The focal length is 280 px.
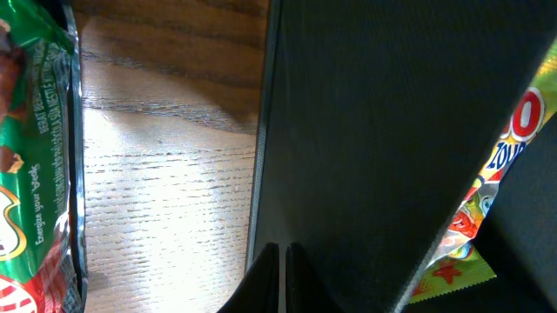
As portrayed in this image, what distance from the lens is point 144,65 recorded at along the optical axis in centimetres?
8.9

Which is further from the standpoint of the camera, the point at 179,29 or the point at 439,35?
the point at 179,29

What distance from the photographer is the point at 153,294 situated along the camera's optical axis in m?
0.14

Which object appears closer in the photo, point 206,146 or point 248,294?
point 248,294

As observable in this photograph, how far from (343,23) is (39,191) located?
0.09 m

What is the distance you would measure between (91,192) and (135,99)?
41 mm

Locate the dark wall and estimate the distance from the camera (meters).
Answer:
[374, 130], 0.059 meters

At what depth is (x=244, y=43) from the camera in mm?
97

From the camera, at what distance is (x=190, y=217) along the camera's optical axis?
0.13m

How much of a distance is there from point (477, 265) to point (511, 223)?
45mm

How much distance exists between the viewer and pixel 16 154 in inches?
2.56

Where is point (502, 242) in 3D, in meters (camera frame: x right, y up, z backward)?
(0.168, -0.065, -0.212)

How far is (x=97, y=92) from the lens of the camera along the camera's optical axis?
8.9 cm

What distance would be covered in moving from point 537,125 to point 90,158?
0.710ft

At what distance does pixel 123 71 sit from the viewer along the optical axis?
0.289ft

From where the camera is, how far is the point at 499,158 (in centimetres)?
15.2

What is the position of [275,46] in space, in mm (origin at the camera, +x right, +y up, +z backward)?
(-2, 40, -101)

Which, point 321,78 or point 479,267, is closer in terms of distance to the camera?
point 321,78
